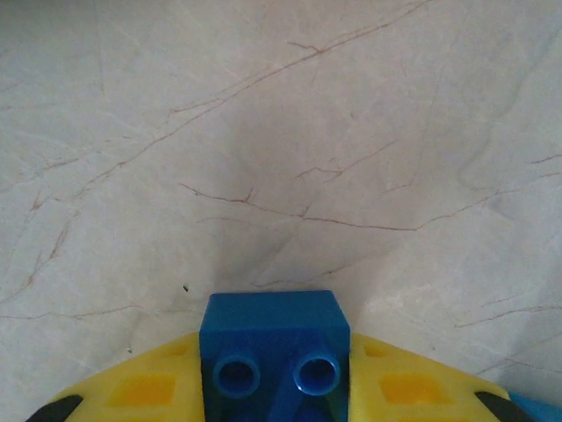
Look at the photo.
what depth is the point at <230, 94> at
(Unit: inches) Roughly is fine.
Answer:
about 3 in
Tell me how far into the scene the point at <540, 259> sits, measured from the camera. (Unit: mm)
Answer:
about 102 mm
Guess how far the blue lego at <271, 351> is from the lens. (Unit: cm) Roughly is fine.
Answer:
about 7 cm
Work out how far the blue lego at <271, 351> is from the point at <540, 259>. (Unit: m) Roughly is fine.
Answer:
about 0.08 m
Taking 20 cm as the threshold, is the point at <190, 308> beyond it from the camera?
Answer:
no
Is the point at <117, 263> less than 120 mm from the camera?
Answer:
yes
